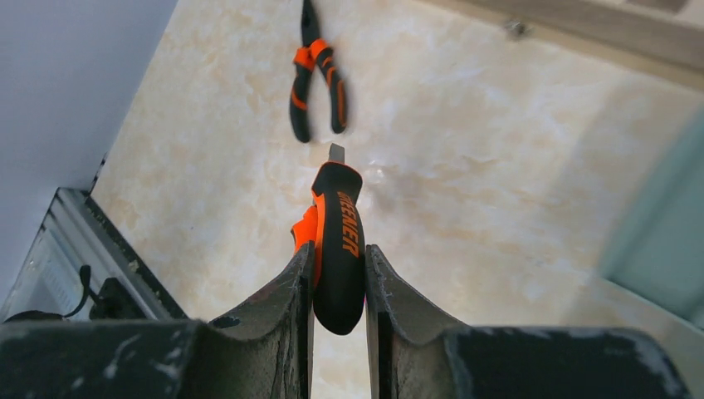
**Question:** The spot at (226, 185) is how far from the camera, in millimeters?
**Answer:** I'd estimate 406 millimeters.

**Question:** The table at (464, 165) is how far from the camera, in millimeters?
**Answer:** I'd estimate 288 millimeters.

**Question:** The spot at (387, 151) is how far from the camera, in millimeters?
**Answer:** I'd estimate 320 millimeters.

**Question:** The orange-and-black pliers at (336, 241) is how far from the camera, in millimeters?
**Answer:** I'd estimate 138 millimeters.

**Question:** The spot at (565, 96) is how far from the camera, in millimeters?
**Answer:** I'd estimate 260 millimeters.

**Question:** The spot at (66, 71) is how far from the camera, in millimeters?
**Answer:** I'd estimate 499 millimeters.

